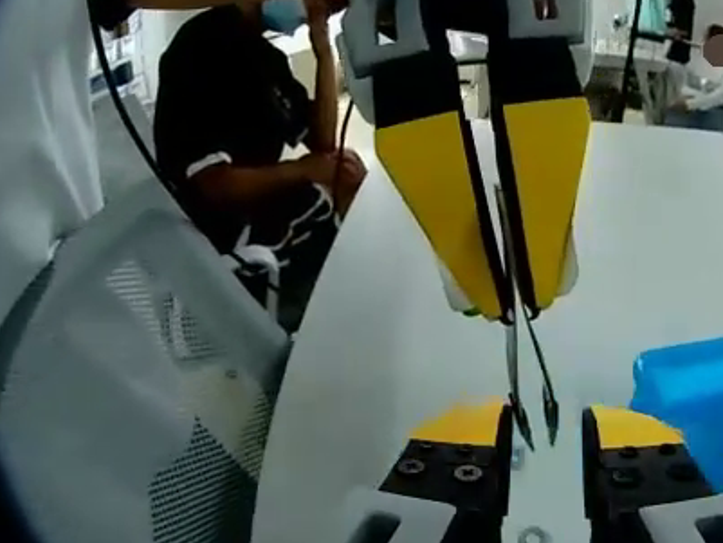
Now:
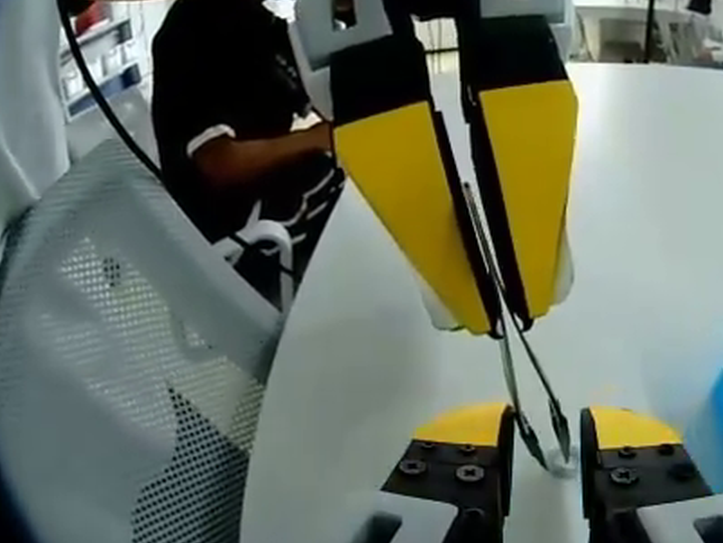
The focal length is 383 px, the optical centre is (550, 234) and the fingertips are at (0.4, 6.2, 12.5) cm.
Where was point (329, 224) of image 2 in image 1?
[338, 237]
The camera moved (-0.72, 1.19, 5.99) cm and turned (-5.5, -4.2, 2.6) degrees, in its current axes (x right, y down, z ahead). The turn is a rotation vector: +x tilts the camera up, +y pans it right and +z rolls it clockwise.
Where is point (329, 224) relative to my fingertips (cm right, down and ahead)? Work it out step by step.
Same point in image 1: (338, 237)
Lens distortion: too large to triangulate
Estimated depth ≈ 26.0 cm
Right of the camera ≈ -17.1 cm
Down from the camera ≈ -0.8 cm
Offset = (right, down, depth) - fingertips = (-17.1, -0.8, 26.0) - (0.4, 6.2, 12.5) = (-17.5, -7.0, 13.5) cm
Would the fingertips close on that exact spot? no
